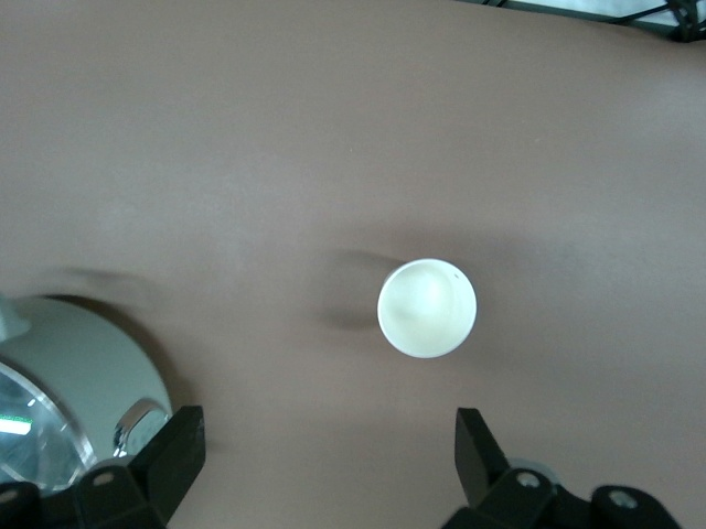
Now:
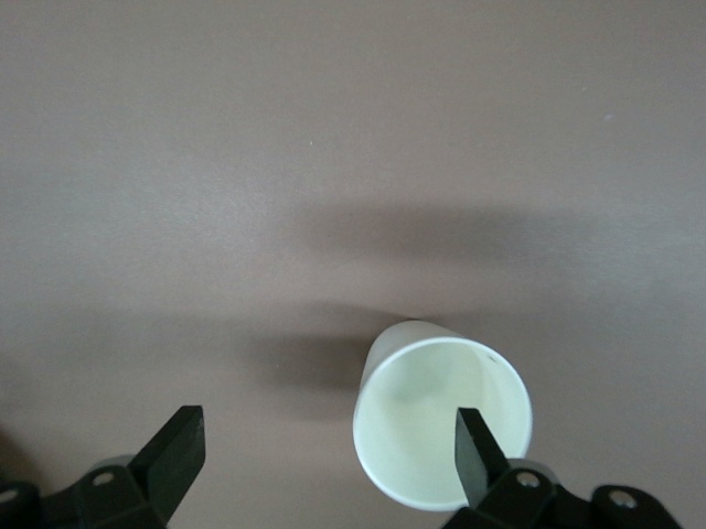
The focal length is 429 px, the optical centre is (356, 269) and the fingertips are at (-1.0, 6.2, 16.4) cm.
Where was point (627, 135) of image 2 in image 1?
[549, 153]
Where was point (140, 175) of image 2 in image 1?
[243, 166]
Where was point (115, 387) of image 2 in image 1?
[218, 303]
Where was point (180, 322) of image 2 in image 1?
[262, 260]
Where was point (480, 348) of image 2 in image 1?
[449, 268]
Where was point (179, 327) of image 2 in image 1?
[261, 264]
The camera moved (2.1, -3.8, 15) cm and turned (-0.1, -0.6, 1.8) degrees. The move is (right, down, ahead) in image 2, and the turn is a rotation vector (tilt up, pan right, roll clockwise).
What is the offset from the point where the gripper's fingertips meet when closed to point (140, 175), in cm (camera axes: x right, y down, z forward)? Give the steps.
Same point in image 1: (243, 166)
Lens distortion: small
Without the rotation = (243, 166) rotated by (0.1, 0.6, -1.8) degrees = (245, 169)
Disparity in x = 245 - 140 = 105 px
Pixels from centre = 245 - 356 = -111 px
Depth = (focal length * move right - pixels from centre * move ahead) / disparity = (429 * 2.1 - (-111) * 15) / 105 = (900.9 - (-1665)) / 105 = 2565.9 / 105 = 24.4 cm
Right of the camera = (x - centre x) * depth / focal length = (140 - 356) * 24.4 / 429 = -12.3 cm
Down from the camera = (y - centre y) * depth / focal length = (175 - 269) * 24.4 / 429 = -5.3 cm
From the fingertips = (right, down, depth) - fingertips = (-12.3, -5.3, 24.4) - (-1.0, 6.2, 16.4) = (-11.3, -11.5, 8.0) cm
Would the fingertips close on that exact spot? no
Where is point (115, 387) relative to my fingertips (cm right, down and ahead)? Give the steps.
Same point in image 1: (218, 303)
Lens distortion: small
Without the rotation = (218, 303) rotated by (0.1, 0.6, -1.8) degrees = (224, 306)
Disparity in x = 224 - 115 = 109 px
Pixels from centre = 224 - 356 = -132 px
Depth = (focal length * move right - pixels from centre * move ahead) / disparity = (429 * 2.1 - (-132) * 15) / 109 = (900.9 - (-1980)) / 109 = 2880.9 / 109 = 26.4 cm
Right of the camera ~ -15.0 cm
Down from the camera ~ 7.4 cm
From the fingertips = (right, down, depth) - fingertips = (-15.0, 7.4, 26.4) - (-1.0, 6.2, 16.4) = (-14.0, 1.2, 10.0) cm
Would the fingertips close on that exact spot? no
